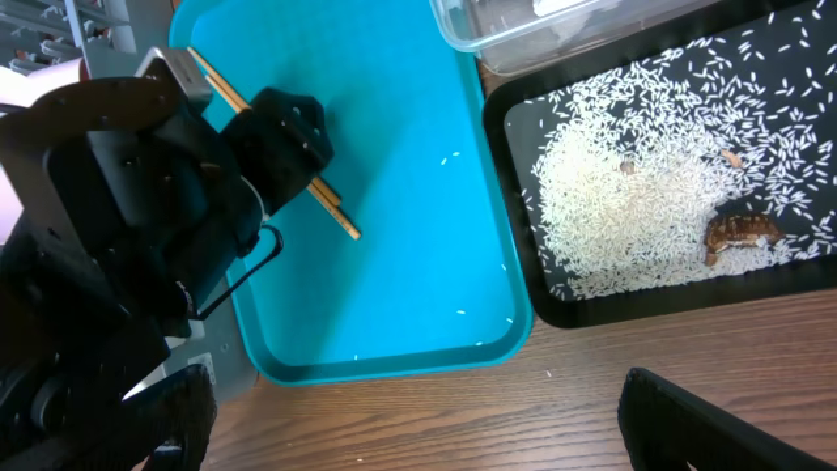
(1) Distance between end-effector fingertips and the black tray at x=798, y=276?
[a] 212 millimeters
[b] 314 millimeters
[c] 143 millimeters
[d] 97 millimeters
Solution: b
